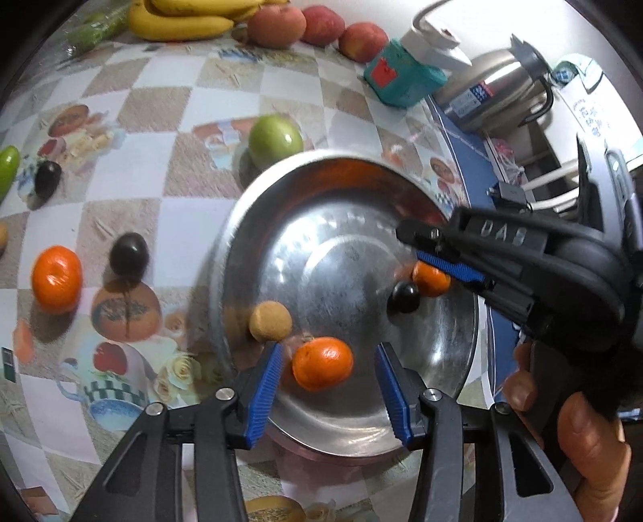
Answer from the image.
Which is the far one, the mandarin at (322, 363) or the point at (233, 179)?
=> the point at (233, 179)
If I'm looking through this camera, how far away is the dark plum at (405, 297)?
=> ~18.8 cm
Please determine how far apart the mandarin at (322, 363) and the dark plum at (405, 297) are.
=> ~9.0 cm
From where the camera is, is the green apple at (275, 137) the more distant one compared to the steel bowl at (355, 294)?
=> no
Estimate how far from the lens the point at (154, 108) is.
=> ~13.3 cm
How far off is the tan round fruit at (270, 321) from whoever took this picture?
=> ~13.8 cm
